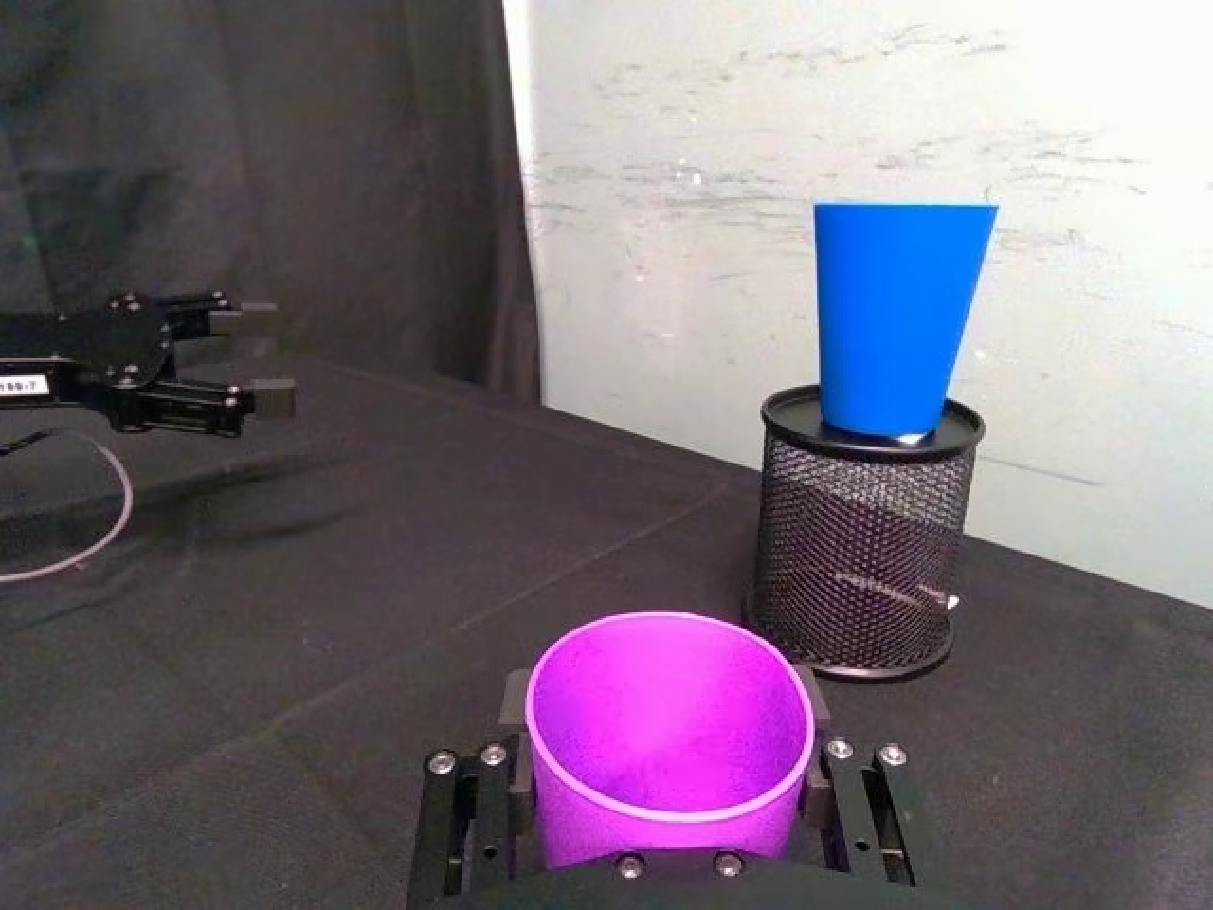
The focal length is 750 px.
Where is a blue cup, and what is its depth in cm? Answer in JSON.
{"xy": [899, 266], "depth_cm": 25.1}
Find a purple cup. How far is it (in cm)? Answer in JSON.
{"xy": [668, 719], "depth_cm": 16.8}
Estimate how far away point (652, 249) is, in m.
0.895
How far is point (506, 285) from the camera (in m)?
1.034
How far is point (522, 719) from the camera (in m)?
0.147
